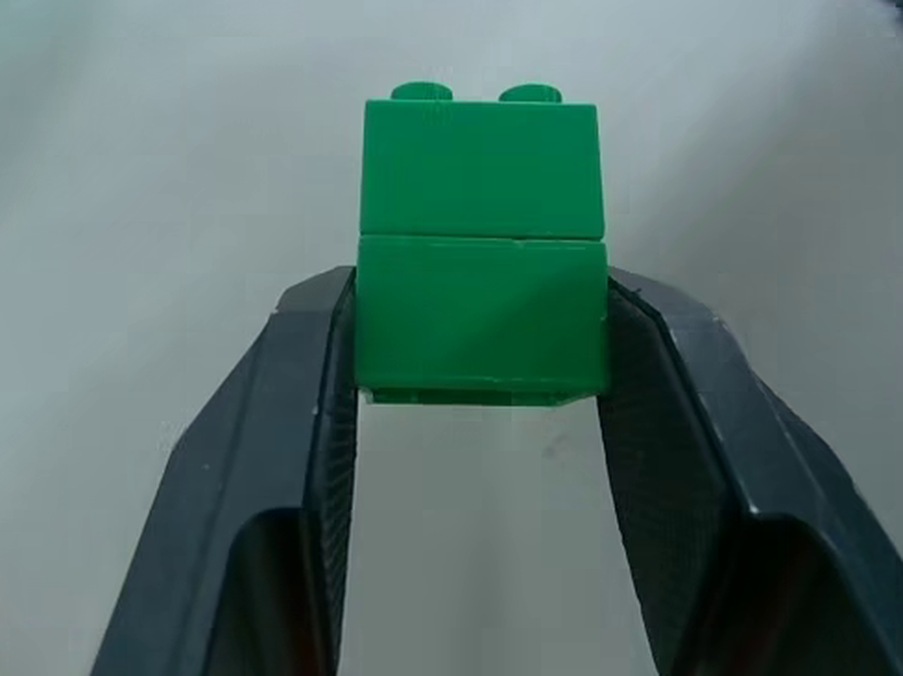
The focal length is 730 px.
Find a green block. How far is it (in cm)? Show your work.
Location: (466, 318)
Endpoints: (480, 403), (484, 239)
Span in the image = sqrt((484 - 480)^2 + (403 - 239)^2) = 164 px
Actual span: about 2.1 cm
Distance from the camera = focal length * actual span / span in the image = 730 * 2.1 / 164 = 9.3 cm
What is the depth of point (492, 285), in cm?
9.2
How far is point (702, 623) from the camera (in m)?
0.065
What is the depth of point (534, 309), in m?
0.090
